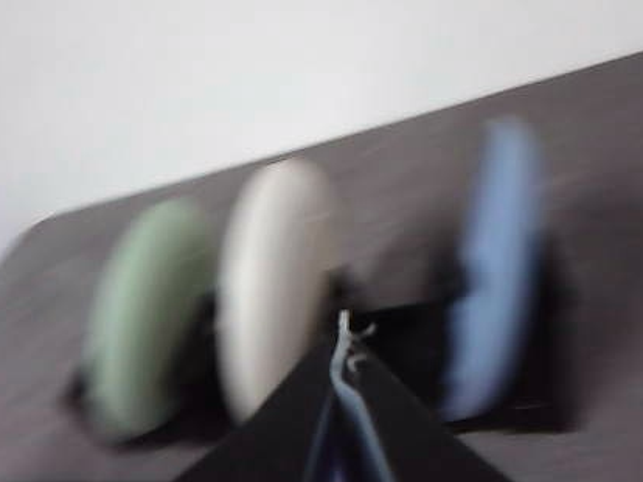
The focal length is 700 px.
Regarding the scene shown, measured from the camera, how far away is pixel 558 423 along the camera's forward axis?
1.485ft

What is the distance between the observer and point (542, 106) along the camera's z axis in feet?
2.372

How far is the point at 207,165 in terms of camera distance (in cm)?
98.4

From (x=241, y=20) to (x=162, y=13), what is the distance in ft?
0.325

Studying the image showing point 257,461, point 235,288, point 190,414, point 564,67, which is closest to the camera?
point 257,461

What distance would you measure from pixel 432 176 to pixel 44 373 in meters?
0.475

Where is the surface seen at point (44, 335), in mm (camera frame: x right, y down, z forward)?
(-330, 112, 851)

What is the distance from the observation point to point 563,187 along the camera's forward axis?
0.616 metres

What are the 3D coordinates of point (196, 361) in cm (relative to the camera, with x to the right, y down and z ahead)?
(-10.9, 10.5, 61.6)

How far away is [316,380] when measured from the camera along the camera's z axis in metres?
0.110

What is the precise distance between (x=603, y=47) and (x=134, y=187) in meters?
0.671

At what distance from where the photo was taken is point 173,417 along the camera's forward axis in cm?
58.6

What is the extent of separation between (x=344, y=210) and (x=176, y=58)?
1.009 feet

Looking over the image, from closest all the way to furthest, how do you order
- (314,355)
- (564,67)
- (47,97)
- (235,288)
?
(314,355)
(235,288)
(564,67)
(47,97)

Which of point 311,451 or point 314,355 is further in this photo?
point 314,355

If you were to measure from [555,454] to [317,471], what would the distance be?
38.3cm

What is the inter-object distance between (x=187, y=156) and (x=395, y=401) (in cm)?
91.2

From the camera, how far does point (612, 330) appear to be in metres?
0.484

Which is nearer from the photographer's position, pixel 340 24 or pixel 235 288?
pixel 235 288

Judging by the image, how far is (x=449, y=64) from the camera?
30.97 inches

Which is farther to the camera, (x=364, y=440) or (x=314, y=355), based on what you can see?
(x=314, y=355)

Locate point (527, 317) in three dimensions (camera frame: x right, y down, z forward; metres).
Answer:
(0.139, 0.052, 0.471)

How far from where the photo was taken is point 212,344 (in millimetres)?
636
